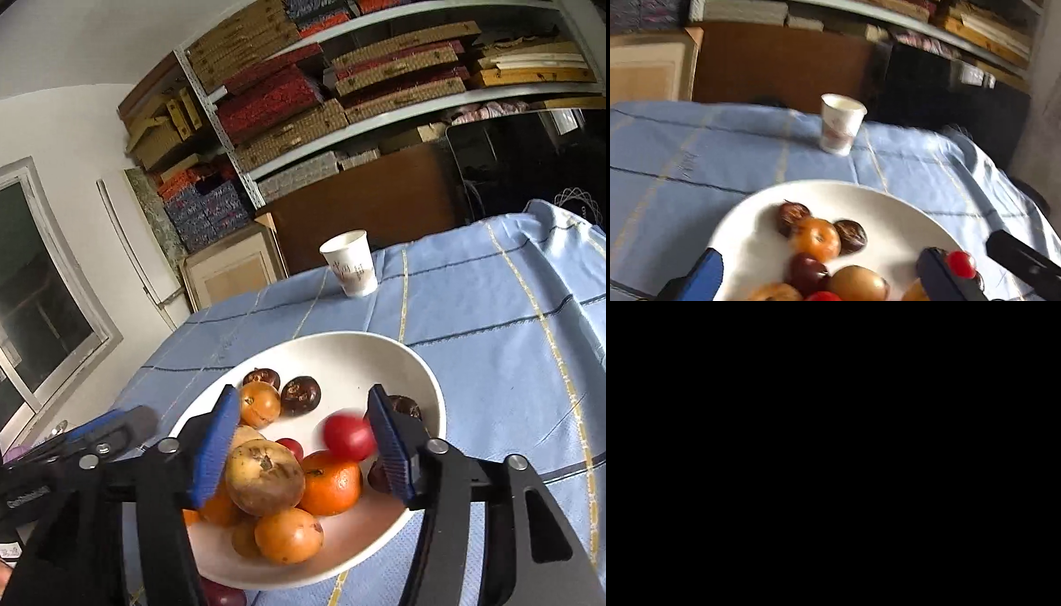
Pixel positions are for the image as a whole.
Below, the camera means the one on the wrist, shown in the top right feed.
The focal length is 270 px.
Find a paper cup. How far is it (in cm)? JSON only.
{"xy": [841, 130], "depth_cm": 42.9}
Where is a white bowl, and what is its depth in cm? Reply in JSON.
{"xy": [737, 233], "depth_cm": 23.5}
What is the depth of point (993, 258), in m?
0.133
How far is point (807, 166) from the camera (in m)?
0.410
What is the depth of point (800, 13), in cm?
112.7
